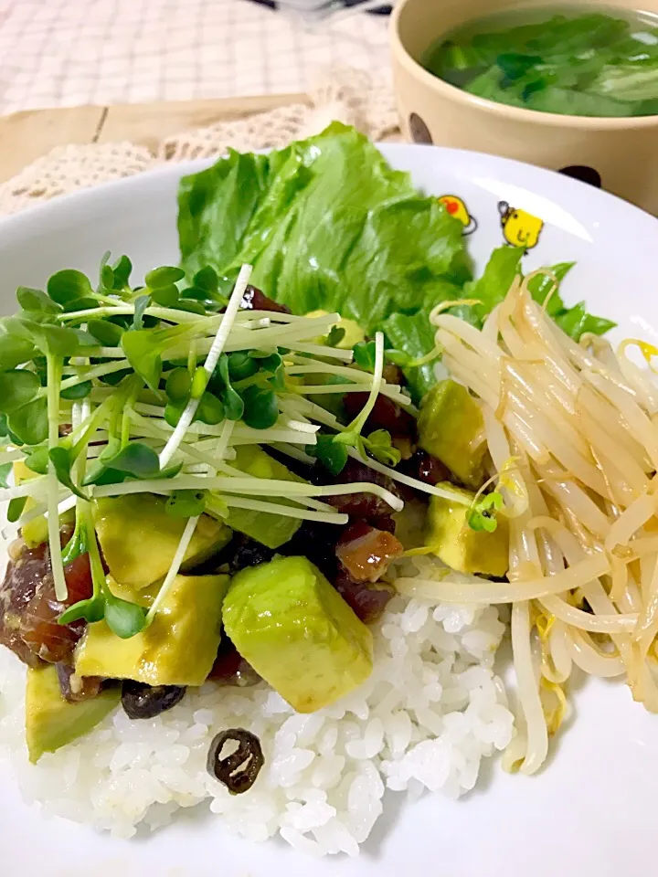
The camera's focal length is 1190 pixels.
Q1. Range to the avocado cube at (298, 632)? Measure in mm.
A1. 214 mm

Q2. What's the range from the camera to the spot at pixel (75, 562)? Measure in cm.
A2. 23 cm

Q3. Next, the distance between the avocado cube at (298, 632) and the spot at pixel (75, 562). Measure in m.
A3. 0.05 m

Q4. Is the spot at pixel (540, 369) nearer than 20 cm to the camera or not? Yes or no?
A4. No

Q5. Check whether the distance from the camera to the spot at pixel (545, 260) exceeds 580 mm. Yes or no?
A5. No

